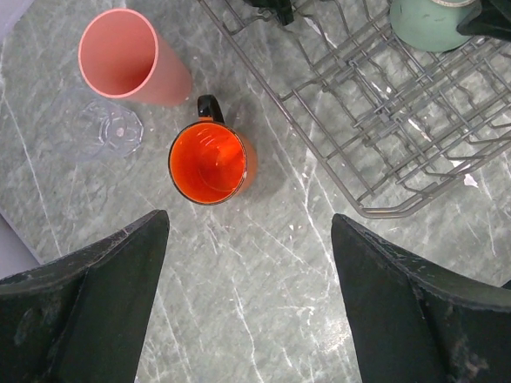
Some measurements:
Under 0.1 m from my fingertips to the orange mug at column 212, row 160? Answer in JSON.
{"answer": false}
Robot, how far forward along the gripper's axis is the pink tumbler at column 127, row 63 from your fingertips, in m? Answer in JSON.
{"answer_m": 0.275}
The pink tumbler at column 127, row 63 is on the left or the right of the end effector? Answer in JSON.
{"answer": "left"}
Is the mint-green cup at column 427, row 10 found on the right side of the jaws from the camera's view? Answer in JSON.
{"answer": true}
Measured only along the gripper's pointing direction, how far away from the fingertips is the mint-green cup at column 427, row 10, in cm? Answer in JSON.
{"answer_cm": 27.3}
